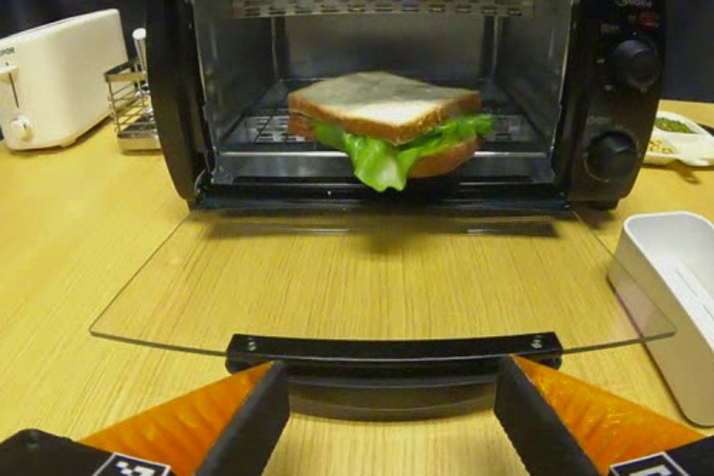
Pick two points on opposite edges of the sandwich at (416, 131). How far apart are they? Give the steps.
Actual size ≈ 14.4 cm
Endpoints: (288, 131), (492, 131)
Size in the image = 492 - 288 = 204 px
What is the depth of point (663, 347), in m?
0.184
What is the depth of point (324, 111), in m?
0.292
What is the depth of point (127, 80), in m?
0.390
